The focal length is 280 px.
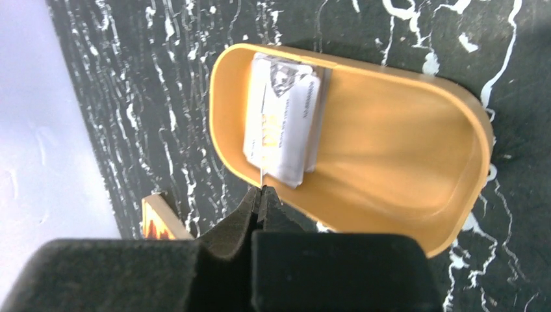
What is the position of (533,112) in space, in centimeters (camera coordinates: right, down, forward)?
(12.6, -2.3, 13.7)

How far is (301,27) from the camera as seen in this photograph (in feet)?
0.675

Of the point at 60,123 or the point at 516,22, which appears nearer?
the point at 516,22

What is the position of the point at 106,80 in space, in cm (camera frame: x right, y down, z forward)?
(-28.3, -13.2, 46.8)

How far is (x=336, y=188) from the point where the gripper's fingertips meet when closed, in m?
0.086

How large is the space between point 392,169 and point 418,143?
0.024 metres

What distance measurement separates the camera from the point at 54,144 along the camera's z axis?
617 millimetres

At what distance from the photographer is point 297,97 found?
0.624 feet

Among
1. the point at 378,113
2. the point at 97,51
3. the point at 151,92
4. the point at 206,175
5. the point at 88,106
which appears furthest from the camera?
the point at 88,106

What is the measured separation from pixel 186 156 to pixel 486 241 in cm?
31.8

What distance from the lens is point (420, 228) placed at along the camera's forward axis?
6.84 inches

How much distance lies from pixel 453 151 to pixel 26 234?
0.782 meters

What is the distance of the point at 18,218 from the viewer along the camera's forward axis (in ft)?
1.906

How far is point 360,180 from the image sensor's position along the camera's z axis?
0.675 feet

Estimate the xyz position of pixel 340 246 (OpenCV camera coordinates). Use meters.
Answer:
(0.008, 0.010, 0.034)

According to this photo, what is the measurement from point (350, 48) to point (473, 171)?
105mm

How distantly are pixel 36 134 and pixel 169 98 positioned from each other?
447 mm

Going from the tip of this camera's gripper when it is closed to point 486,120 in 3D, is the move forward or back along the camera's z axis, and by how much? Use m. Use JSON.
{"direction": "back", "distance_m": 0.020}

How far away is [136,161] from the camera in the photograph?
0.482m

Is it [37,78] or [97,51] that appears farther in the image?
[37,78]

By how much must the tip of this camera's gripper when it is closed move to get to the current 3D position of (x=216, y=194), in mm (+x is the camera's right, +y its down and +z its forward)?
(-65, 26, 196)

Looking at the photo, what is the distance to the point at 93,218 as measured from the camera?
2.252ft

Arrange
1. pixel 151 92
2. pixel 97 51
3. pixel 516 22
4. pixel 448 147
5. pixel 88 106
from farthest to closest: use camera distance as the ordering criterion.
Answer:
pixel 88 106, pixel 97 51, pixel 151 92, pixel 448 147, pixel 516 22

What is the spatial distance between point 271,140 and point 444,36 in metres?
0.126

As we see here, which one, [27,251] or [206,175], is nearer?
[206,175]

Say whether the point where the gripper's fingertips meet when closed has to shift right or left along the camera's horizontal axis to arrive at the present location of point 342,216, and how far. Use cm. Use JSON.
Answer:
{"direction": "right", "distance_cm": 5.3}

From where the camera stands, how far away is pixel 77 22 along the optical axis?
480 millimetres
